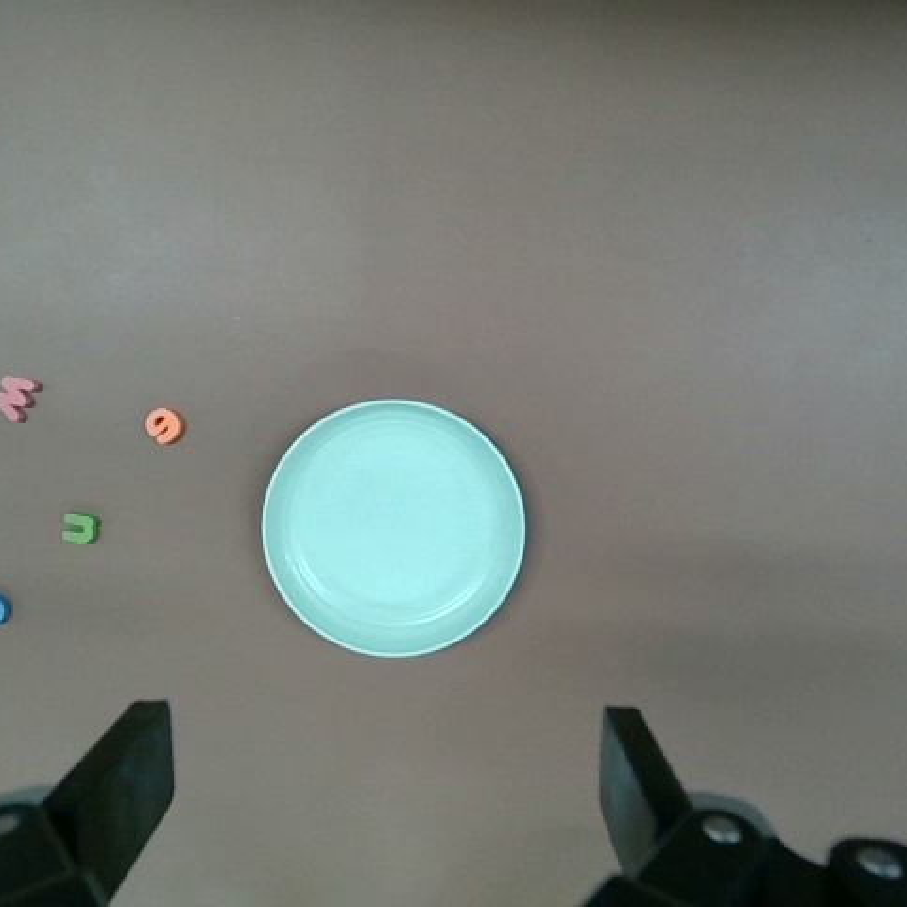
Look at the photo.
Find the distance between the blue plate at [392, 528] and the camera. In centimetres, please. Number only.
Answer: 56.9
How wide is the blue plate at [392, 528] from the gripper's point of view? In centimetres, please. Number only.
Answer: 19.7
